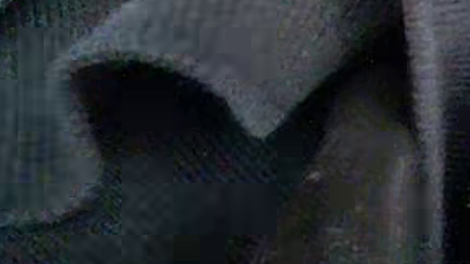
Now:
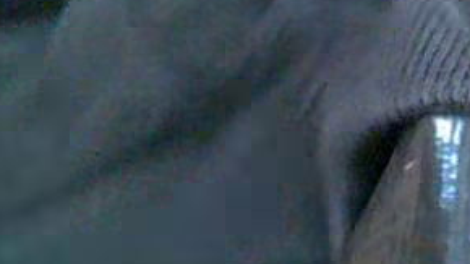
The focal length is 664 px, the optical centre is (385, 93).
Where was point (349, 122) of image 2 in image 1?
moved
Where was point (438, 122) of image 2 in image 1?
moved
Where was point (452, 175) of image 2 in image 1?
moved
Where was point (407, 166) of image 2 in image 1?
moved
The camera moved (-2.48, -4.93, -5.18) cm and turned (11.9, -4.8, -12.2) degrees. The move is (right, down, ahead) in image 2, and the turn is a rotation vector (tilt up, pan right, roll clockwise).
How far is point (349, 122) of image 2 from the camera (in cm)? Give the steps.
Same point in image 1: it moved, so can't triangulate
Depth by eye ≈ 7.6 cm
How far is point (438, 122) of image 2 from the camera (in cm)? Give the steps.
Same point in image 1: it moved, so can't triangulate
Depth by eye ≈ 6.8 cm
